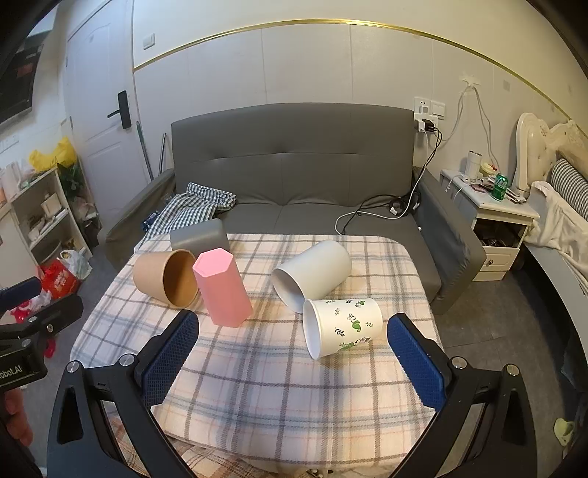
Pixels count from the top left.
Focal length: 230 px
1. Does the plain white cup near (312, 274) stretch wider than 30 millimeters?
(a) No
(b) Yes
(b) Yes
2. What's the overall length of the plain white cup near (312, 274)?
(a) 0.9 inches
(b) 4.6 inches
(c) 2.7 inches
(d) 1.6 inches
(b) 4.6 inches
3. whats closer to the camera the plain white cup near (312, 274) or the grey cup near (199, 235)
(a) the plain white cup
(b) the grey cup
(a) the plain white cup
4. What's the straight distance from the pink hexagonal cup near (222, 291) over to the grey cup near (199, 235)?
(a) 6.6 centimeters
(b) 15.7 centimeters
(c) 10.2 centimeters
(b) 15.7 centimeters
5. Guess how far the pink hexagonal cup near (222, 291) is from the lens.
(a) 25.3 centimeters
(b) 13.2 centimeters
(a) 25.3 centimeters
